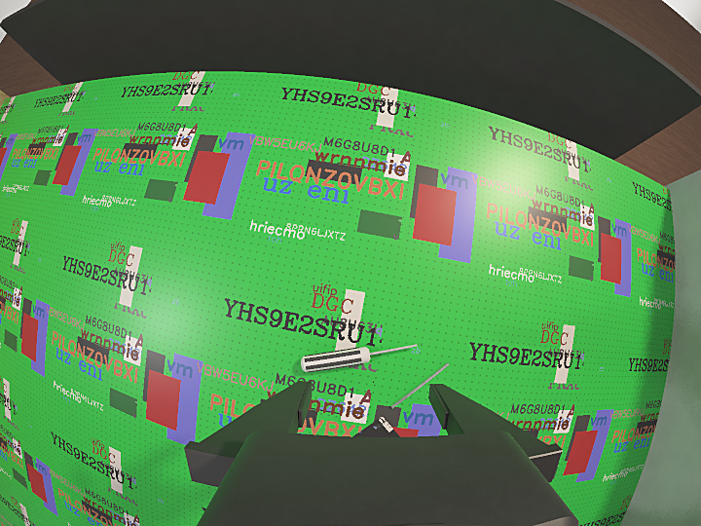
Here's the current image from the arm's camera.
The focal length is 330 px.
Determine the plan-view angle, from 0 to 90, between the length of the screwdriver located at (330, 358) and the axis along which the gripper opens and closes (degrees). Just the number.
11
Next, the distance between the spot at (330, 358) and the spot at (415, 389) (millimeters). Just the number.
106
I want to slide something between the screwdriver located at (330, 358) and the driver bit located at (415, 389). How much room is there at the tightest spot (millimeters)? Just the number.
41
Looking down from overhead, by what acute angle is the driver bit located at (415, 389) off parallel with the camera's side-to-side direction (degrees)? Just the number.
36
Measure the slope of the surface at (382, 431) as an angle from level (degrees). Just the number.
0
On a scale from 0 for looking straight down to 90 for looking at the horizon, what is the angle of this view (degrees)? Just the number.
8
